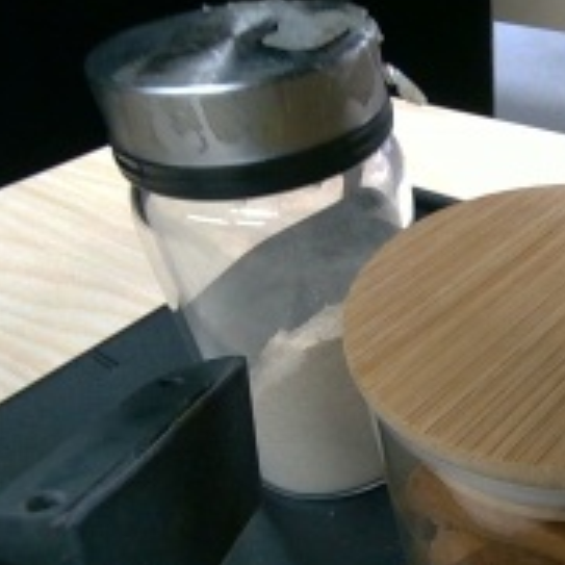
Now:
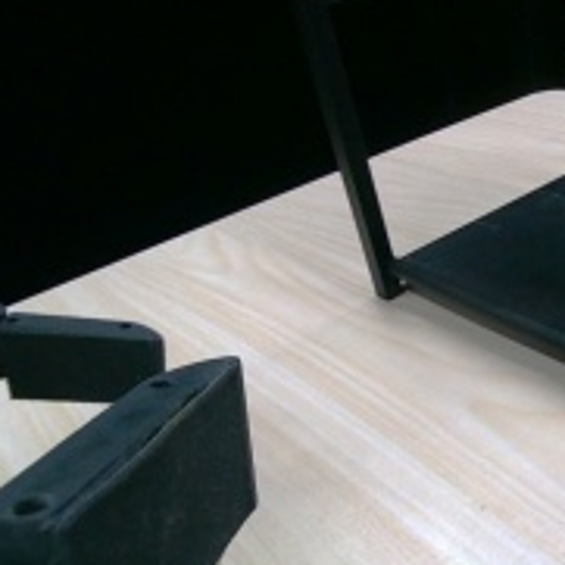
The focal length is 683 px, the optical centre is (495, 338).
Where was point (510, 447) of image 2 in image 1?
out of view
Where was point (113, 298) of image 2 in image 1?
out of view
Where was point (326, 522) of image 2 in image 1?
out of view
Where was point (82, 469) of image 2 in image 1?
on the gripper
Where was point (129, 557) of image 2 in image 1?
on the gripper
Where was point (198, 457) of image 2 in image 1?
on the gripper
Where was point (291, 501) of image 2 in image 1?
out of view
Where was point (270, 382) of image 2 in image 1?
out of view
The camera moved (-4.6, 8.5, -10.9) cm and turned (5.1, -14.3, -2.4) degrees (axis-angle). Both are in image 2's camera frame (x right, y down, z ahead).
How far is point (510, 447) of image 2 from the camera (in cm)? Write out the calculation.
Same point in image 1: out of view, so can't triangulate
Estimated depth: about 22.2 cm
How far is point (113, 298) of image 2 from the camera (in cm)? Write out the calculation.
Same point in image 1: out of view, so can't triangulate
Estimated depth: about 36.9 cm
